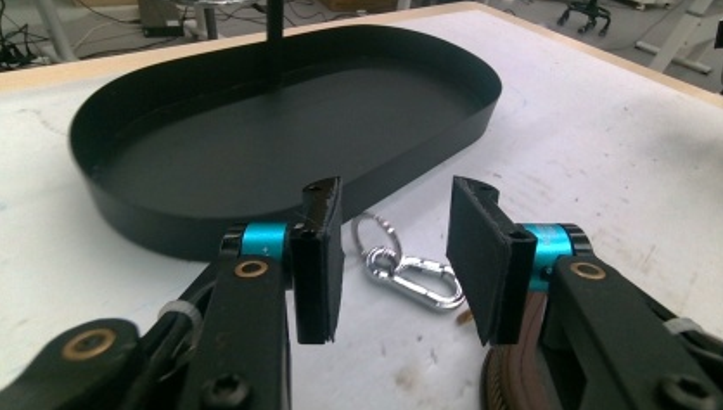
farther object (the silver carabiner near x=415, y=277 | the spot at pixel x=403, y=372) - the silver carabiner near x=415, y=277
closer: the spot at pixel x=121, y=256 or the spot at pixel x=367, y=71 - the spot at pixel x=121, y=256
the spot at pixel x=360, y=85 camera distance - 12.5 in
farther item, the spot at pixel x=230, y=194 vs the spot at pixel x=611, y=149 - the spot at pixel x=611, y=149
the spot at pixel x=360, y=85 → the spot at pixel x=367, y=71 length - 1.2 in
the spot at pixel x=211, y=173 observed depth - 8.4 in
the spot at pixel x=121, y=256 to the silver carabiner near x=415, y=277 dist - 5.3 in
